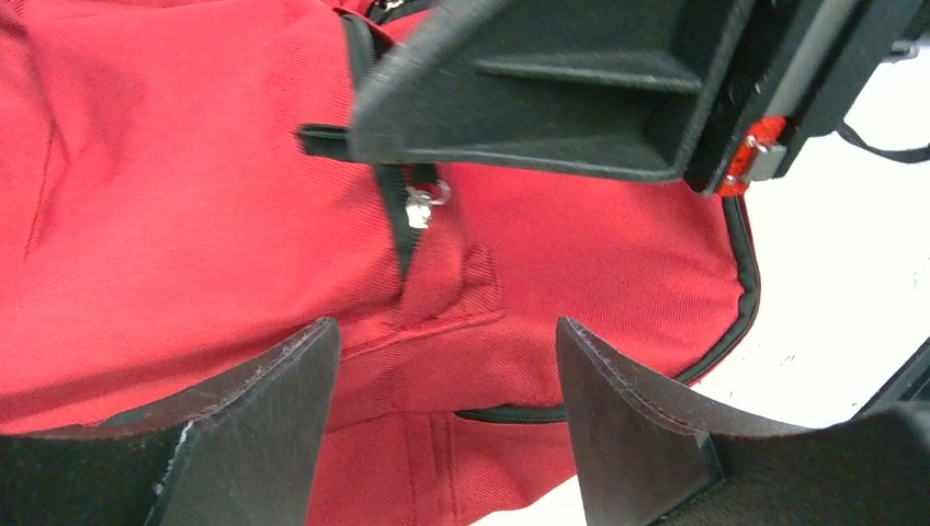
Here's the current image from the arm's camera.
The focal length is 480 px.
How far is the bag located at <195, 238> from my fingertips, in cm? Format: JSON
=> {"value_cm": 10.4}
